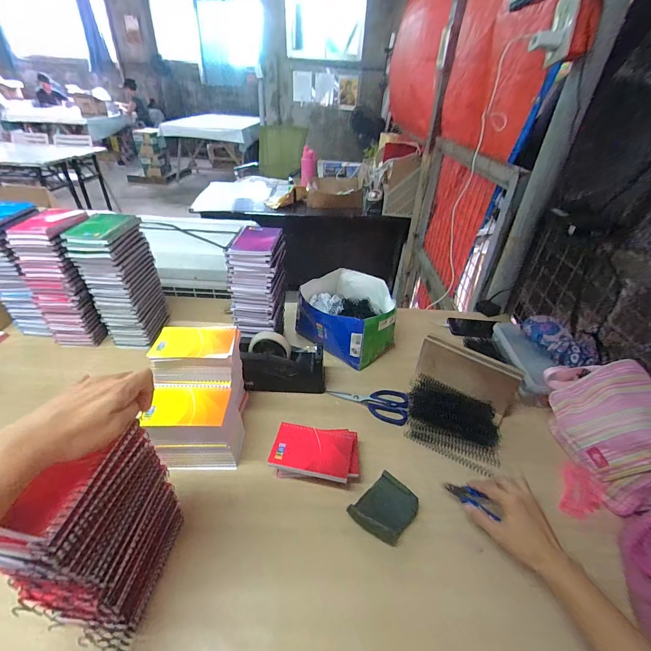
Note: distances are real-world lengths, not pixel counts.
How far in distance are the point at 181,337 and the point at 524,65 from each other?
1204 mm

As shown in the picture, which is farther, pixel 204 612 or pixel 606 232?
pixel 606 232

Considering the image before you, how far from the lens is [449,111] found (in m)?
1.65

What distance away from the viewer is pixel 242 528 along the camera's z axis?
49.3 cm

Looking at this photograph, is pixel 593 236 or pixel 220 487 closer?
pixel 220 487

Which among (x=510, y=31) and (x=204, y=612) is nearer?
(x=204, y=612)

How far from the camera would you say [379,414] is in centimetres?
68.3

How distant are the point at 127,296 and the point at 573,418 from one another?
0.98 metres

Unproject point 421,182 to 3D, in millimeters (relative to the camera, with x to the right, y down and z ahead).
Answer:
(589, -883, 2029)

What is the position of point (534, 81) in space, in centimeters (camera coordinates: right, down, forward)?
(58.7, -68.5, 92.5)

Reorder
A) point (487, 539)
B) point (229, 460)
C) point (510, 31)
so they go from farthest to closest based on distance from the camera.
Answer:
point (510, 31)
point (229, 460)
point (487, 539)

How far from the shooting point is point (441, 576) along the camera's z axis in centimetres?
48.4

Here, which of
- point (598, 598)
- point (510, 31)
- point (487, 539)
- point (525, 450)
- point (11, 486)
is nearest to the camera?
point (11, 486)

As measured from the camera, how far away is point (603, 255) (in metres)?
0.72

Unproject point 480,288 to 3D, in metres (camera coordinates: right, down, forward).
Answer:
(0.539, -0.128, 1.145)

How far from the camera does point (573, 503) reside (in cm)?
57.9

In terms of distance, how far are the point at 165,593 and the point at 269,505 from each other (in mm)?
165

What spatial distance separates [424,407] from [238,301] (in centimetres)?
46.2

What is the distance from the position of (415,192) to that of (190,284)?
1644mm

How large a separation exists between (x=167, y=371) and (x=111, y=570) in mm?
293

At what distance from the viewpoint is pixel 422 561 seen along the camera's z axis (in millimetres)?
497

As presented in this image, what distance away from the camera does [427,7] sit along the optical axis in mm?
2065

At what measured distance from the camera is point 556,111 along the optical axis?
79.4cm
